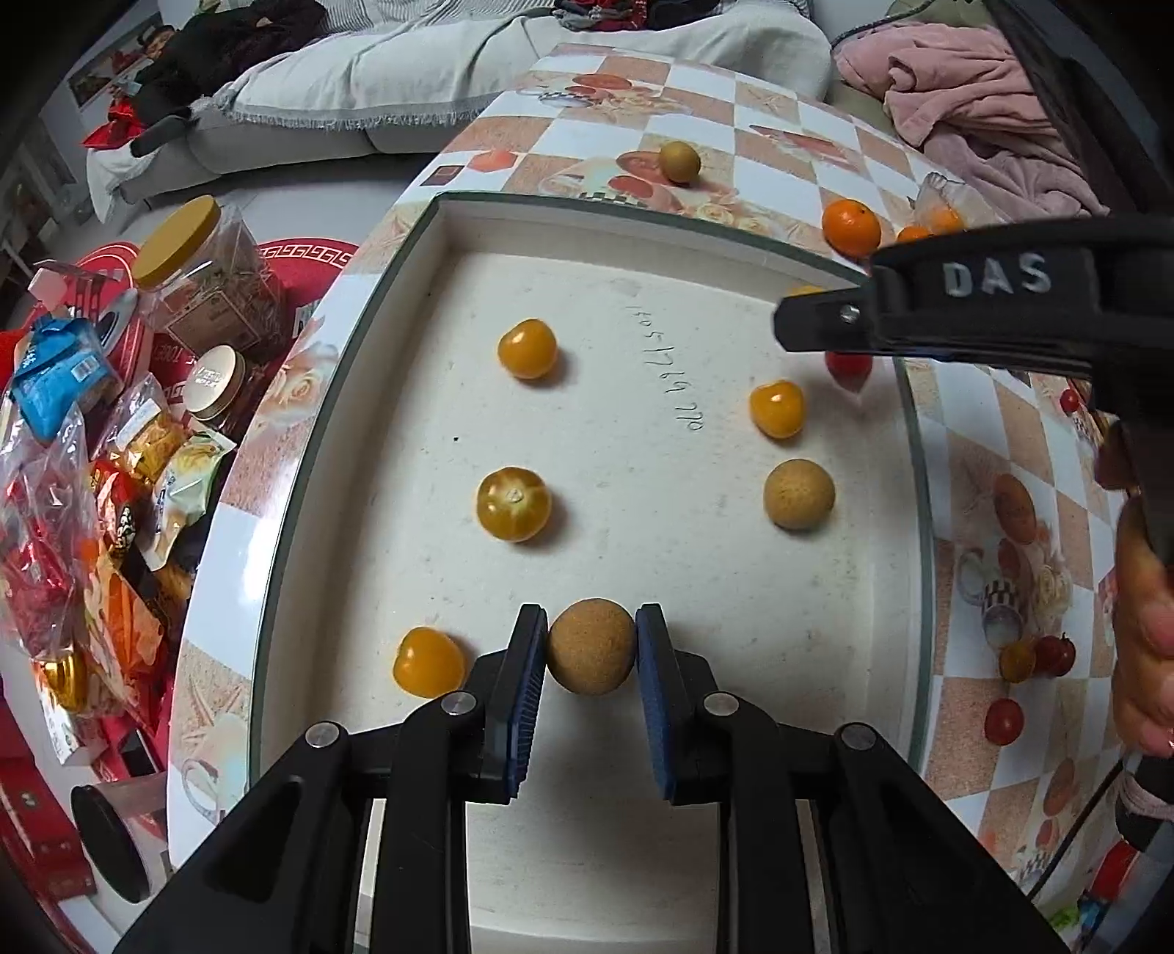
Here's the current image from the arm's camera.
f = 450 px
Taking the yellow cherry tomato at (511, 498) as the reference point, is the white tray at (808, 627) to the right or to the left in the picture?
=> Right.
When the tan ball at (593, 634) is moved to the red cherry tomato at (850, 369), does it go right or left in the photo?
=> Right.
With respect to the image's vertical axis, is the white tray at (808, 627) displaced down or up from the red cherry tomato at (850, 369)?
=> Down.
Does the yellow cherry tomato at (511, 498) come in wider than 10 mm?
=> Yes.
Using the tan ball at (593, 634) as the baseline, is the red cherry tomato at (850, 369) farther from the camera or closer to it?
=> Farther.
